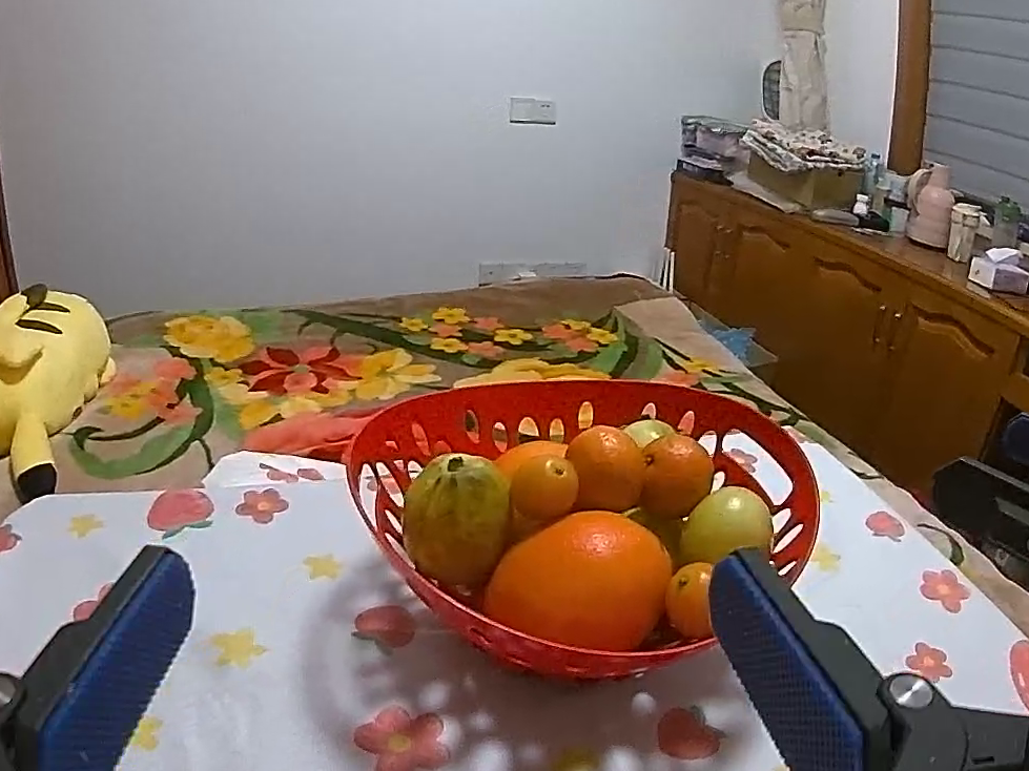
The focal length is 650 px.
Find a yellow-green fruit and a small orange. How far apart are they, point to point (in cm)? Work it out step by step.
Yellow-green fruit: at (455, 523), depth ≈ 28.7 cm
Small orange: at (677, 466), depth ≈ 31.4 cm
Gap across the image ≈ 11.5 cm
Depth gap = 31.4 − 28.7 = 2.7 cm
Total distance = √(gap across the image² + depth gap²) = √(11.5² + 2.7²) = 11.8 cm
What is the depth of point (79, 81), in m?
1.668
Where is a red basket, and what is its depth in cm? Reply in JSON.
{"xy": [485, 418], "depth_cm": 40.9}
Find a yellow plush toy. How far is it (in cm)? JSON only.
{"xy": [35, 357], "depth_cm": 83.6}
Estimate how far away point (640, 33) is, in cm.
201.3
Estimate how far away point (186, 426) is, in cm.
100.1
